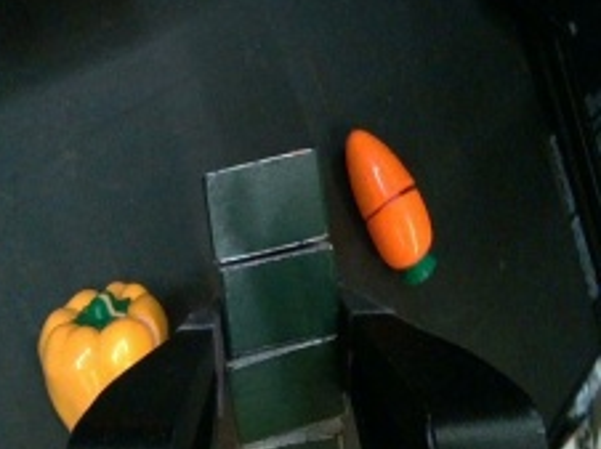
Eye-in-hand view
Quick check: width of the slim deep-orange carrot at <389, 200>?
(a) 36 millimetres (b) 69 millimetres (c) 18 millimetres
(a)
